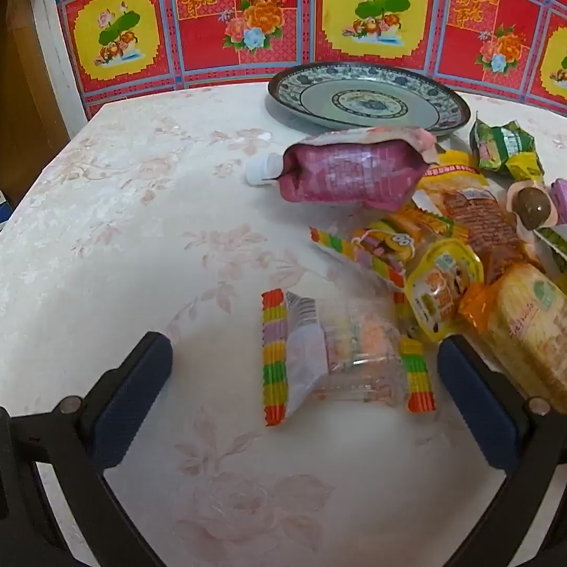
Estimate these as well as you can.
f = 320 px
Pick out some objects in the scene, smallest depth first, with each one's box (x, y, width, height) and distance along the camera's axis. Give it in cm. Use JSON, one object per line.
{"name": "pink drink pouch", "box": [273, 127, 165, 84], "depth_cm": 11.4}
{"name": "orange snack packet", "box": [441, 189, 86, 95], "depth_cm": 14.1}
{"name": "brown round candy", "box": [512, 187, 39, 43], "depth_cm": 14.8}
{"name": "green yellow snack packet", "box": [470, 119, 74, 64], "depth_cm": 17.3}
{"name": "blue patterned plate", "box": [268, 61, 202, 75], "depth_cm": 26.9}

